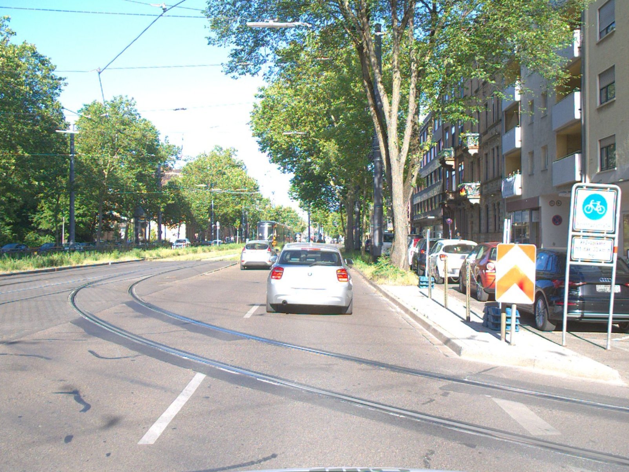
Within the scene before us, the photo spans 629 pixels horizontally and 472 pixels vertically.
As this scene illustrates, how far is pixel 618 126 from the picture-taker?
26020mm

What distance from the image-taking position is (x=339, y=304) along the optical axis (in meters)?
12.2

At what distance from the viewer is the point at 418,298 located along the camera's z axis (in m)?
15.1

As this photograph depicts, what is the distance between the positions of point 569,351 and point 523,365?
698mm

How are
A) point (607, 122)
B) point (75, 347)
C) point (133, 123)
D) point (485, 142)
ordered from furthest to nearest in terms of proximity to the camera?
point (133, 123), point (485, 142), point (607, 122), point (75, 347)

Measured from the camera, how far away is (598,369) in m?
7.06

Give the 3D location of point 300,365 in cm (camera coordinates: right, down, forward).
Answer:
(-16, 144, 741)

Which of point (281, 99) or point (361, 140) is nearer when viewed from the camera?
point (361, 140)

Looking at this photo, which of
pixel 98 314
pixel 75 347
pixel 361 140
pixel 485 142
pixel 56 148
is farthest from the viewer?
pixel 56 148

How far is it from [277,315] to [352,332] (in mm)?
2572

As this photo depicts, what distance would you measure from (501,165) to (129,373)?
39740 mm

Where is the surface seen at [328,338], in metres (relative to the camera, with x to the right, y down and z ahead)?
(0.20, 1.43, 9.36)

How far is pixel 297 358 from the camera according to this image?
7.85 meters

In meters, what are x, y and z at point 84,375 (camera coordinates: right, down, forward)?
(-2.47, 1.43, 6.89)

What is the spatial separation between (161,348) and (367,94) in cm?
1697

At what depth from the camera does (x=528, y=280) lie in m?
8.51

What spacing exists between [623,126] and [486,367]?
21.8 m

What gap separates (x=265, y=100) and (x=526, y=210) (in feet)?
72.0

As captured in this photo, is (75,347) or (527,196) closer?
(75,347)

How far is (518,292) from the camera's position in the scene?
336 inches

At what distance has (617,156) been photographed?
2608 centimetres

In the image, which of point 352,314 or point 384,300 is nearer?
point 352,314

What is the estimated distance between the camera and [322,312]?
1281 cm
